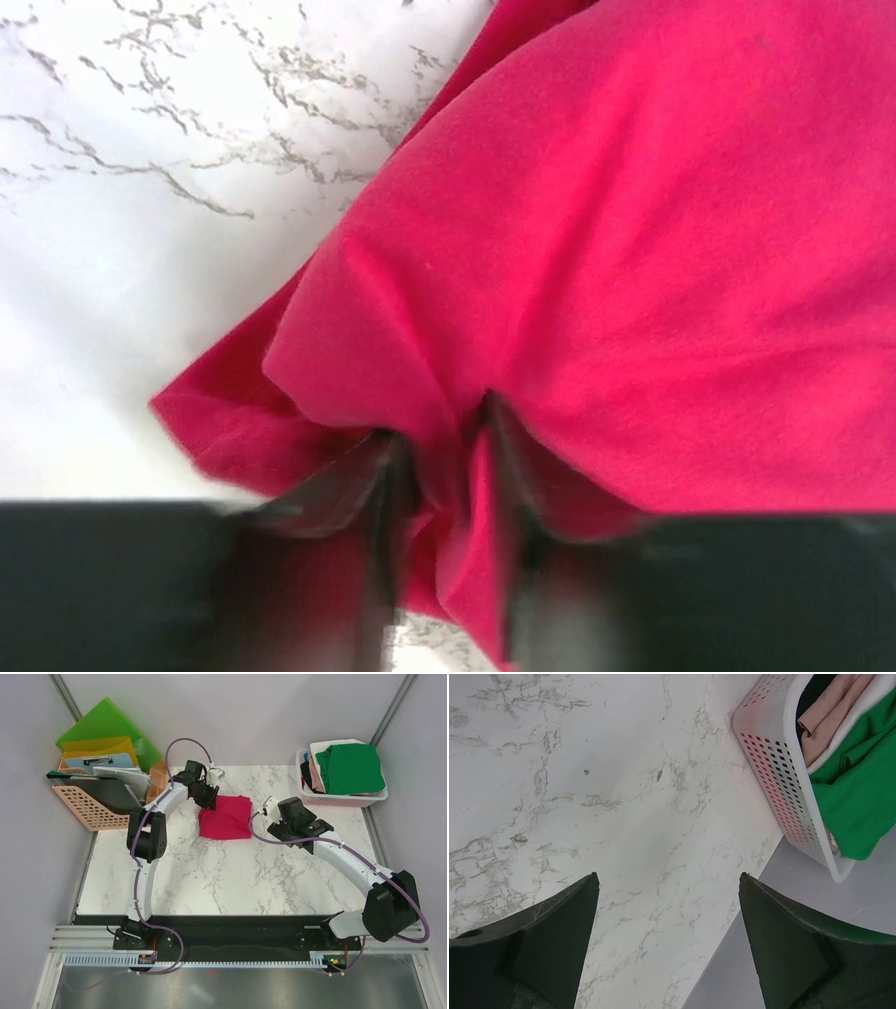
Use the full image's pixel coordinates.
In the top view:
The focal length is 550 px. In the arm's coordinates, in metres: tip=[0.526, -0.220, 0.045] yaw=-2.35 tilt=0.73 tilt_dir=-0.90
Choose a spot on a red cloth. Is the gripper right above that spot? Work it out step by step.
Red cloth: pixel (630, 252)
Spot straight below the gripper: (449, 406)
Offset right in the picture ≈ 0.042 m
Offset up in the picture ≈ 0.041 m
Picture right, in the arm's axes = (cos(yaw), sin(yaw)) = (cos(-2.35), sin(-2.35)) = (-0.703, -0.711)
Picture up, in the arm's axes = (-sin(yaw), cos(yaw)) = (0.711, -0.703)
Move = offset right · picture right + offset up · picture up = 0.042 · (-0.703, -0.711) + 0.041 · (0.711, -0.703) = (0.000, -0.059) m
Goal = tip + move = (0.526, -0.220) + (0.000, -0.059) = (0.526, -0.279) m
Length of the move = √(0.000² + (-0.059)²) = 0.059 m
Lined up (within 0.02 m)? 0.059 ≥ 0.02, so no
